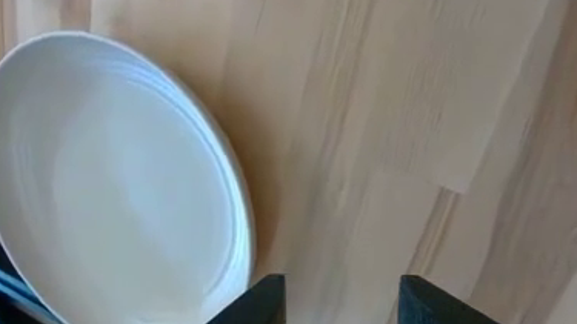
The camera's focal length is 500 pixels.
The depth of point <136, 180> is 306 mm.
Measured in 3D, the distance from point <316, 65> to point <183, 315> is 167 mm.
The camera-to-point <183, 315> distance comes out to 294 mm.
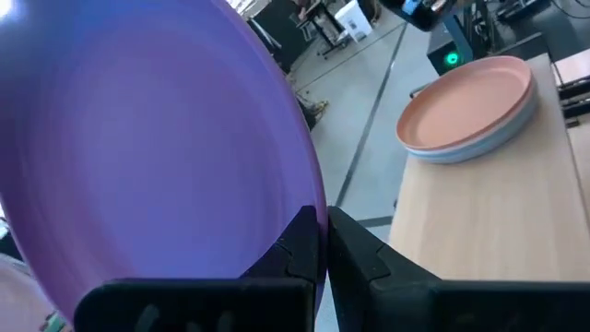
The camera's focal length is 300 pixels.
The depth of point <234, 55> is 111 mm.
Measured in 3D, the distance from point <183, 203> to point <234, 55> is 78 mm.
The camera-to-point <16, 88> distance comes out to 148 mm.
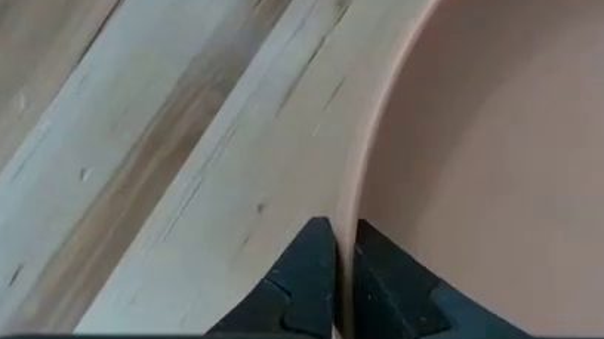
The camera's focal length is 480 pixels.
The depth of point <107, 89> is 151 mm.
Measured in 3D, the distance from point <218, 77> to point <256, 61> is 15 mm.
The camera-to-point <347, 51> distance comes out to 177 mm.
